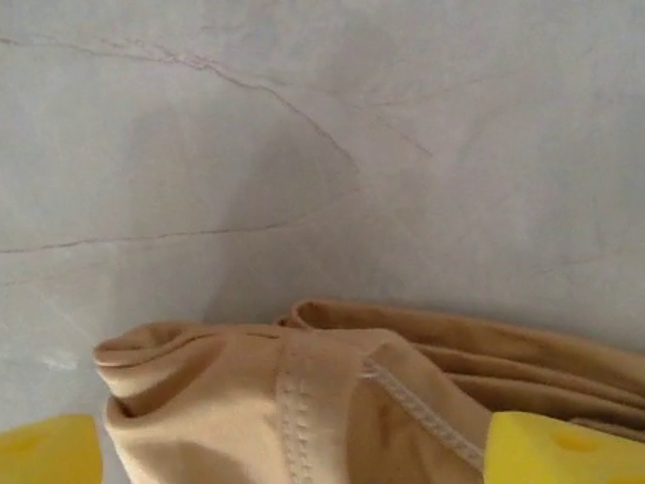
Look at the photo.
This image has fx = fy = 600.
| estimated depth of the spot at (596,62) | 134 mm |
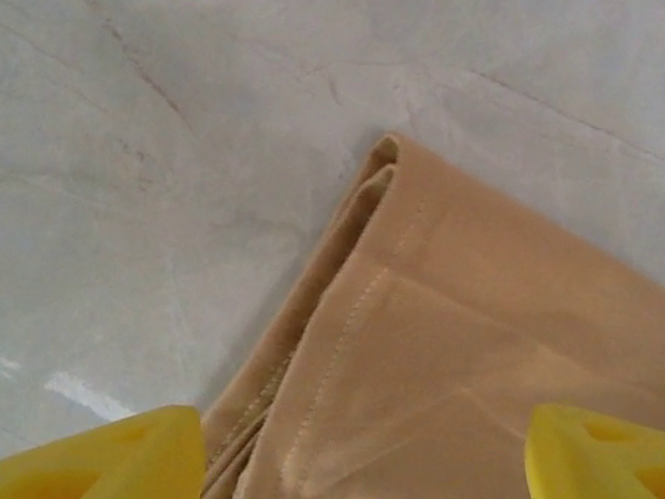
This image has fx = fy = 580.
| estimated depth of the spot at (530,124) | 168 mm |
